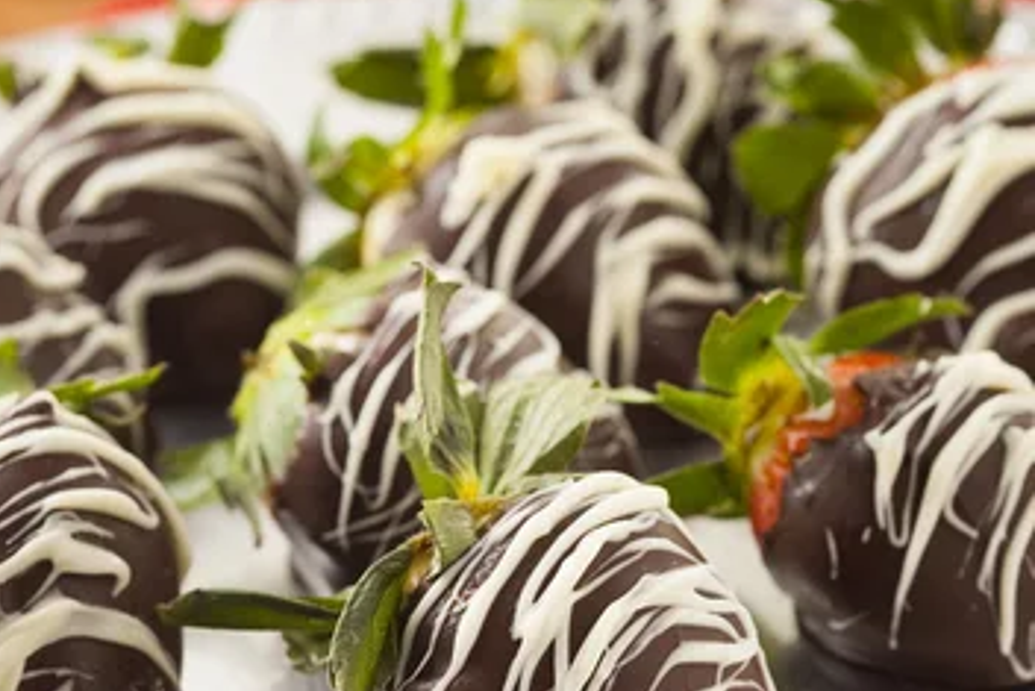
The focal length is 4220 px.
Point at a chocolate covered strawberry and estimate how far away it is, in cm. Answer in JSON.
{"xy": [551, 663], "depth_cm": 40.3}
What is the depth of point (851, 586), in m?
0.45
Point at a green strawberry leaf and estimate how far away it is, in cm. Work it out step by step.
Location: (439, 407)
Endpoints: (427, 269), (445, 498)
Size in pixels = sqrt((445 - 427)**2 + (498 - 269)**2) = 230 px
True size ~ 2.3 cm
Distance = focal length * true size / size in pixels = 4220 * 2.3 / 230 = 42.2 cm
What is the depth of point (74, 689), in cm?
42.7
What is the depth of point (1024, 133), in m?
0.48
